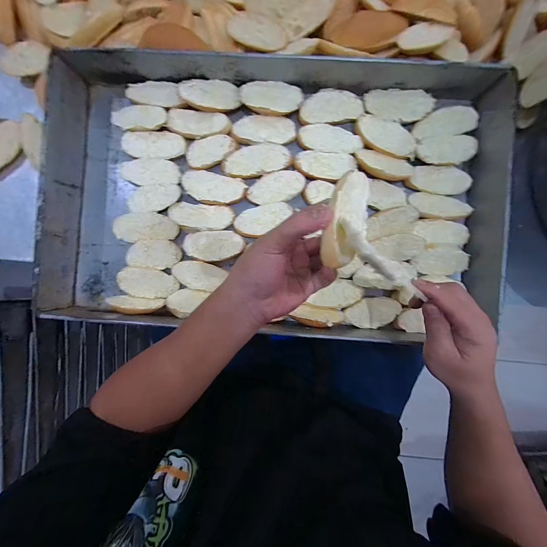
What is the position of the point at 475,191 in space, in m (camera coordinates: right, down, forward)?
(0.294, -0.120, 0.371)

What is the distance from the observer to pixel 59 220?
1.196 feet

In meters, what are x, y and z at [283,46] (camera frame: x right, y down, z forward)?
(0.014, -0.318, 0.356)

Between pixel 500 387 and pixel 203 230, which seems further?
pixel 500 387

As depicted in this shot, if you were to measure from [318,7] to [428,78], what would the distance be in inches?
7.18

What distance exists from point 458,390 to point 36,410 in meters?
0.744

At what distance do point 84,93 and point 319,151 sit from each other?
37.1cm

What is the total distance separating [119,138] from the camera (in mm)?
384

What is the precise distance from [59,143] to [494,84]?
60.5cm

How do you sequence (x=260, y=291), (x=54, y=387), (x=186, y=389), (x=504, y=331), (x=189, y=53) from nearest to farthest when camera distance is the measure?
(x=260, y=291) < (x=186, y=389) < (x=189, y=53) < (x=54, y=387) < (x=504, y=331)

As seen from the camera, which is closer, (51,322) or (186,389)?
(186,389)

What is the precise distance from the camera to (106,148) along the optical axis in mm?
405

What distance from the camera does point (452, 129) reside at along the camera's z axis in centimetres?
36.5

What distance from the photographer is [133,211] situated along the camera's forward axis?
38.0 cm

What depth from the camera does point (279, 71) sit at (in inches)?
14.04

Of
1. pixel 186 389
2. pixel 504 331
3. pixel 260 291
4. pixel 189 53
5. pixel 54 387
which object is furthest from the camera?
pixel 504 331

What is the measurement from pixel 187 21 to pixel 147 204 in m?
0.259

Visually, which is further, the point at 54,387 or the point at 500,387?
the point at 500,387

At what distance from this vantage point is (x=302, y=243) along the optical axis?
0.869ft

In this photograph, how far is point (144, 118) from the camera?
0.379 m

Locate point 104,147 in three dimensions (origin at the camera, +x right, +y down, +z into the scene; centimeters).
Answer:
(-26.8, -20.0, 40.4)

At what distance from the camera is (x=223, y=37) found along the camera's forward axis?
0.350m

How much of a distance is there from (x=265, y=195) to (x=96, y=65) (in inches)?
11.64
